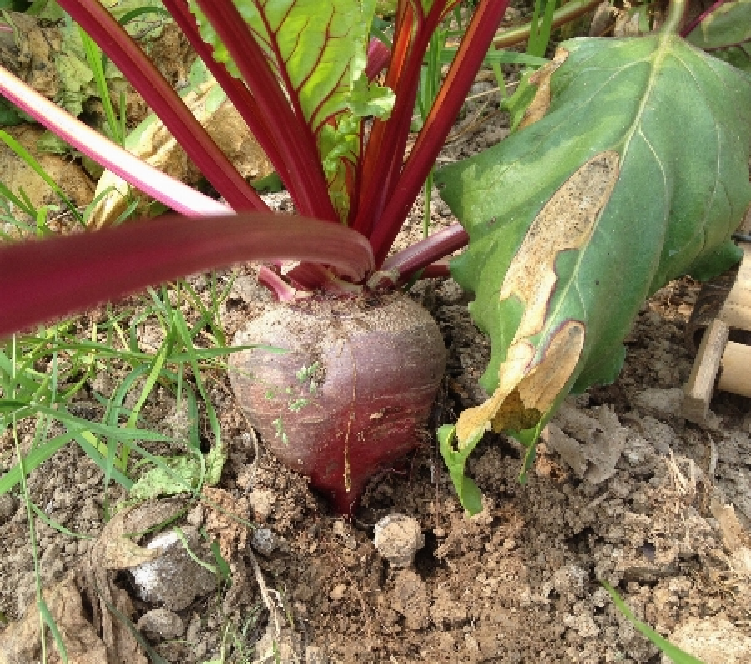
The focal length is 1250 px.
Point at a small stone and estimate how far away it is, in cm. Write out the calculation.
Pixel: (174, 573)
Endpoints: (152, 603), (198, 535)
Apparent size = sqrt((198 - 152)^2 + (603 - 535)^2) = 82 px
Physical size ≈ 3.4 cm
Depth = focal length * physical size / apparent size = 1250 * 3.4 / 82 = 51.8 cm
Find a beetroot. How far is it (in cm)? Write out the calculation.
Pixel: (340, 386)
Endpoints: (255, 426), (440, 336)
Apparent size = sqrt((440 - 255)^2 + (426 - 336)^2) = 206 px
Physical size ≈ 8.8 cm
Depth = focal length * physical size / apparent size = 1250 * 8.8 / 206 = 53.4 cm
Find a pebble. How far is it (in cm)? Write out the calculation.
Pixel: (398, 540)
Endpoints: (393, 515), (403, 566)
Apparent size = sqrt((403 - 393)^2 + (566 - 515)^2) = 52 px
Physical size ≈ 2.3 cm
Depth = focal length * physical size / apparent size = 1250 * 2.3 / 52 = 55.3 cm
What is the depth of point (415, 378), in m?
0.543
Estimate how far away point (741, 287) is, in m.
0.579
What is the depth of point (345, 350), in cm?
53.1
